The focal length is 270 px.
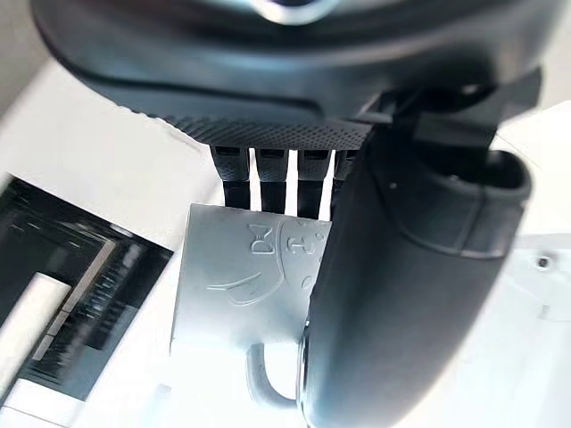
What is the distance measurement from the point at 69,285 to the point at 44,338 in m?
0.186

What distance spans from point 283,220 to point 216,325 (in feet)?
0.169

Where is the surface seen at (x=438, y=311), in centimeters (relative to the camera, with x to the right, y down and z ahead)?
(2.5, 1.5, 4.8)

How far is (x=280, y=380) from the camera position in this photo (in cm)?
9.9

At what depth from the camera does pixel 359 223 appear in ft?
0.163

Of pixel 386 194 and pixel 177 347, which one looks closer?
pixel 386 194

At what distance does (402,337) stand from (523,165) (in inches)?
1.48

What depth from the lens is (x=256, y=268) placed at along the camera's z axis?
111 millimetres

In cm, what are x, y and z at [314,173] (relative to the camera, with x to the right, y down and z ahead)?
(0.7, -2.5, 12.3)

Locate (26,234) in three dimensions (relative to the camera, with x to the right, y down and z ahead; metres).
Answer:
(-0.906, 0.026, 0.868)

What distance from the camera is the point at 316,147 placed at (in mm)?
86

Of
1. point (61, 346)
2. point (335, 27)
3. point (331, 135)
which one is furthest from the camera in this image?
point (61, 346)

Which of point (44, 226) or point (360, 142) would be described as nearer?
point (360, 142)

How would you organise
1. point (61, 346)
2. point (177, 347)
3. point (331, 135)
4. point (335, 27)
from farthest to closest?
point (61, 346), point (177, 347), point (331, 135), point (335, 27)

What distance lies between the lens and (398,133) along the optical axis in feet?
0.150

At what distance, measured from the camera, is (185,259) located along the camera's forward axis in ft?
0.339

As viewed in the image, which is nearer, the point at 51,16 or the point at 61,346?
the point at 51,16

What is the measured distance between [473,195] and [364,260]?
20mm

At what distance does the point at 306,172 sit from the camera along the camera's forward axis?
12.3cm

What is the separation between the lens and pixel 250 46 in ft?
0.131

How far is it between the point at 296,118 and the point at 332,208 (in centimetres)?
9.4

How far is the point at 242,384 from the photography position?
3.88 inches
